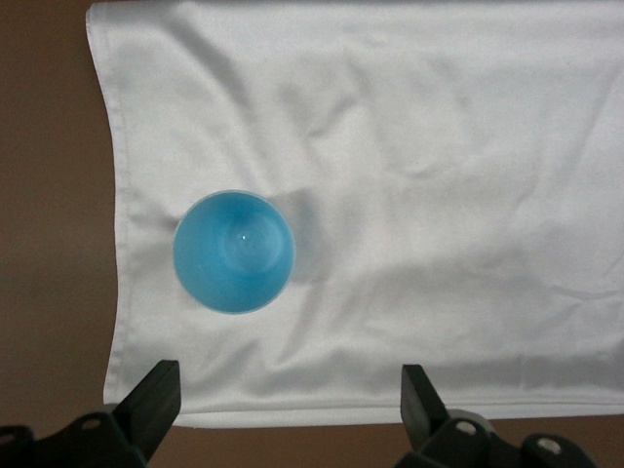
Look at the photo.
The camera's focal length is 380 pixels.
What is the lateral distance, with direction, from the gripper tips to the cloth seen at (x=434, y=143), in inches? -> right: 4.3
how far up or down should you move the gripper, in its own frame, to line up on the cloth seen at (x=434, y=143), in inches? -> up: 5.0
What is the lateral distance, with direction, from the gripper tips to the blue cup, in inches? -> left: 2.3
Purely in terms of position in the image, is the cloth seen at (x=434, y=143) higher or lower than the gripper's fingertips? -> higher
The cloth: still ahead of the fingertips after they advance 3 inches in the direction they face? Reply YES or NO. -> YES
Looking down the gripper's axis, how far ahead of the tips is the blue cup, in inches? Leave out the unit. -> 6.0
